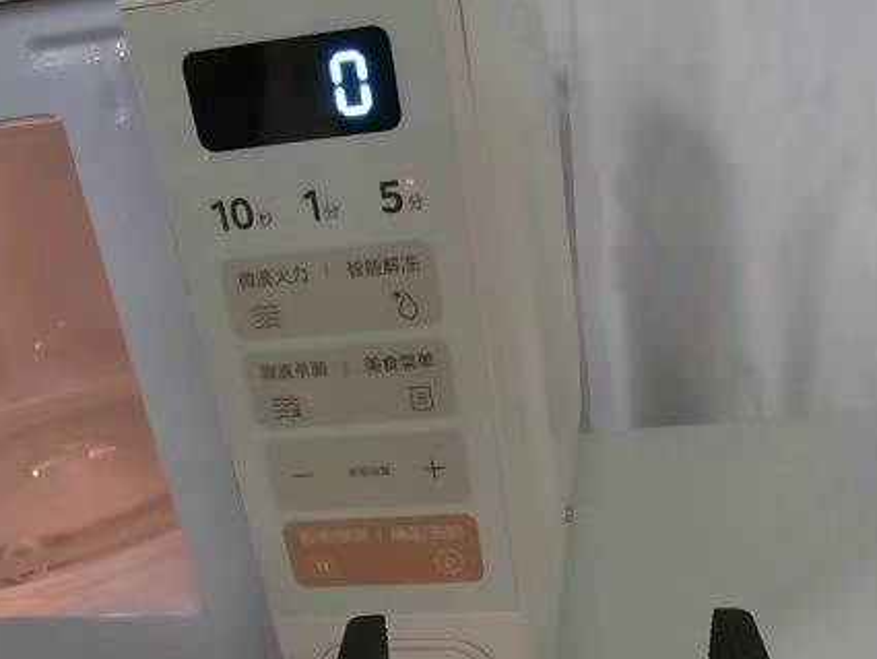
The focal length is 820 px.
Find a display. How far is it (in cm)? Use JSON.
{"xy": [308, 87], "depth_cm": 19.4}
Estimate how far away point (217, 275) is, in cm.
21.4
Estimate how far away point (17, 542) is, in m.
0.361
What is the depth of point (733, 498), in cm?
41.5
